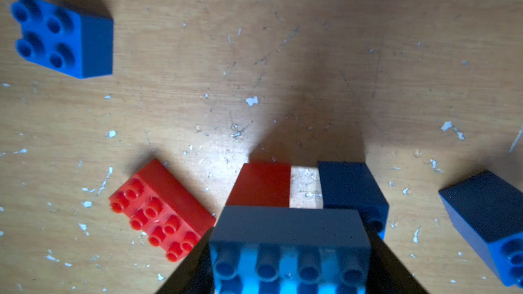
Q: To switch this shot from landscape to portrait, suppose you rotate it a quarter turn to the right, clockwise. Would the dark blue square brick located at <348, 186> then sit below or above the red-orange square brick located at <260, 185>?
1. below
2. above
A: 1
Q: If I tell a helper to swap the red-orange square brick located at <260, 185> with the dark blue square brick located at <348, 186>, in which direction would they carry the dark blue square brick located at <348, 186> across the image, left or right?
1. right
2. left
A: 2
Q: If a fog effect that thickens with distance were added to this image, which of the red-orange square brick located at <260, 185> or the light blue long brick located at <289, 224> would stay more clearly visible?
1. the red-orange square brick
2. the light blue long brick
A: 2
